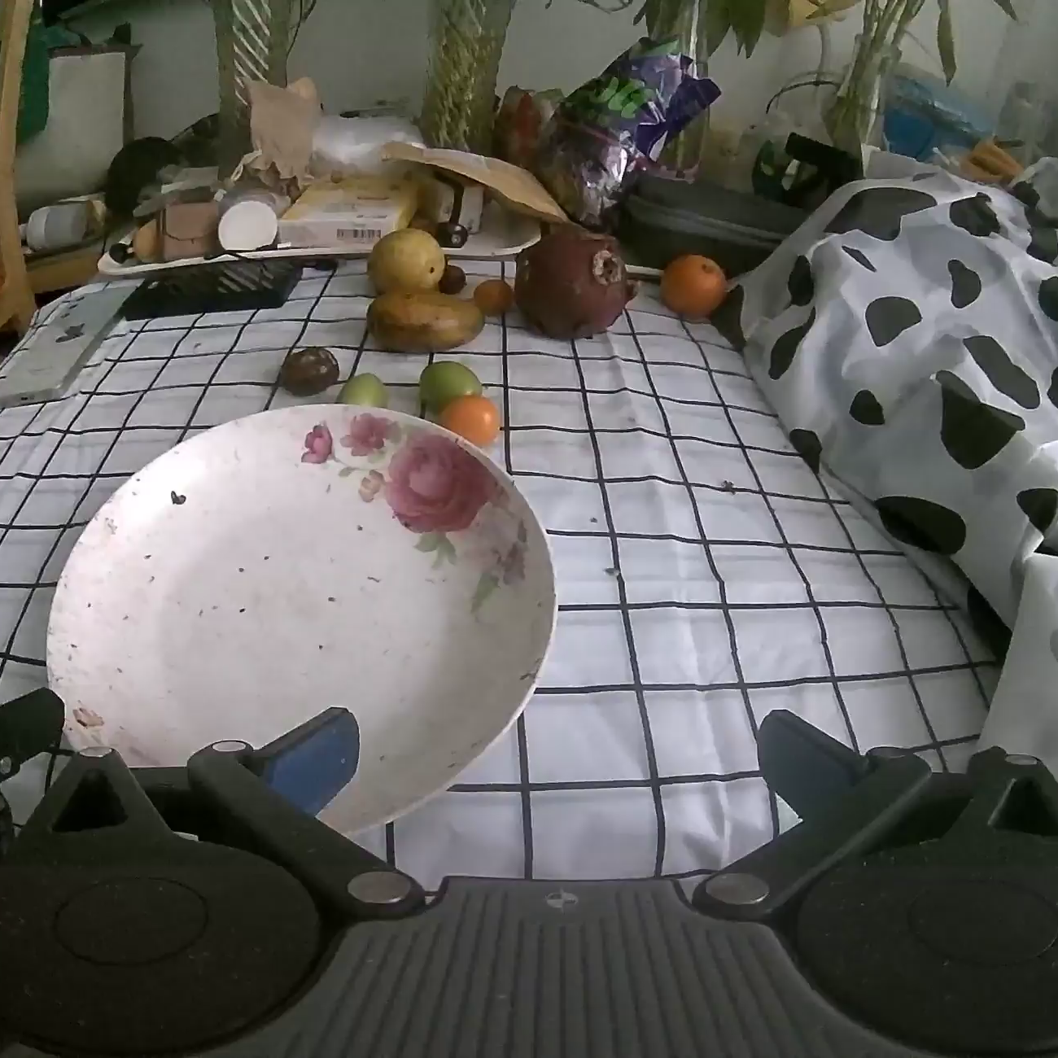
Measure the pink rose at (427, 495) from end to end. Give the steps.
True size ≈ 4.2 cm
Endpoints: (404, 524), (464, 449)
Apparent size = √((464 - 404)² + (524 - 449)²) = 96 px
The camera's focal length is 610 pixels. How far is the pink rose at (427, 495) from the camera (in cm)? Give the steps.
Depth = focal length × true size / apparent size = 610 × 4.2 / 96 = 26.7 cm
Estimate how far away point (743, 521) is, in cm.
29.9
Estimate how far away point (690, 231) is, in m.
0.422
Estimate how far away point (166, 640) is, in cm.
20.2
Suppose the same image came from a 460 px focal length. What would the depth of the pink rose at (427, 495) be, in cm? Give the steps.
Depth = focal length × true size / apparent size = 460 × 4.2 / 96 = 20.1 cm
